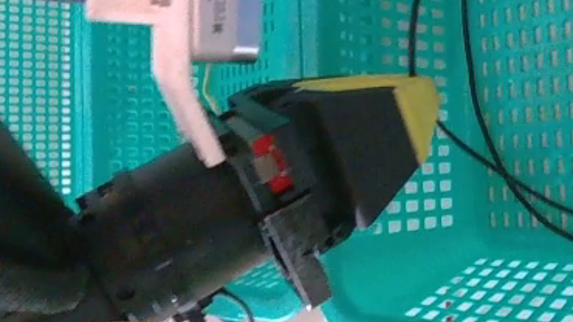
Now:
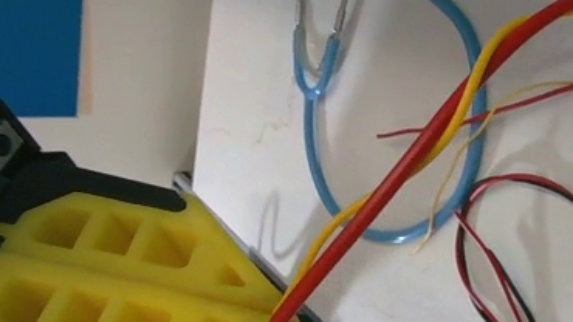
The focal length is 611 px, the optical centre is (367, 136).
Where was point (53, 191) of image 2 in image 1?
moved
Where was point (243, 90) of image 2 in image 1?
out of view
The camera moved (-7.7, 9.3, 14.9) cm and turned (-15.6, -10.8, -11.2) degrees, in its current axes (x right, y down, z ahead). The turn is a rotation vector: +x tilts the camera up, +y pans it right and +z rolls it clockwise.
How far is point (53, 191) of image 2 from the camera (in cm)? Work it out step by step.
Match in image 1: it moved, so can't triangulate
Estimated depth ≈ 13.7 cm
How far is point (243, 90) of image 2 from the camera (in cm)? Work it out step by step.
Match in image 1: out of view, so can't triangulate
Estimated depth ≈ 64.8 cm
